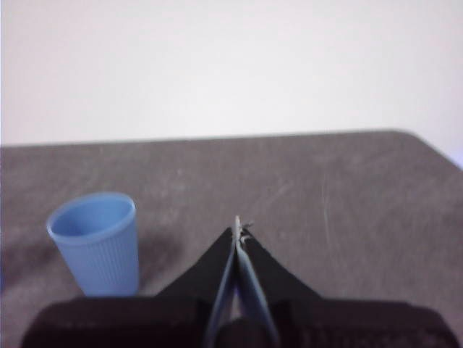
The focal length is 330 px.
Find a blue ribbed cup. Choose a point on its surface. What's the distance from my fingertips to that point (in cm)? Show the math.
Where the fingertips would meet: at (236, 235), depth ≈ 13.4 cm
Blue ribbed cup: at (92, 228), depth ≈ 37.9 cm
Forward = object depth - fingertip depth = 37.9 - 13.4 = 24.5 cm
Right of the fingertips ≈ -16.8 cm
Down from the fingertips ≈ 3.9 cm
Total distance = √(forward² + right² + down²) = √(24.5² + (-16.8)² + 3.9²) = 30.0 cm
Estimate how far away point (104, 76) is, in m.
0.72
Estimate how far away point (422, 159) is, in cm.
65.5
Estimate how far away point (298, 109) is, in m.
0.78
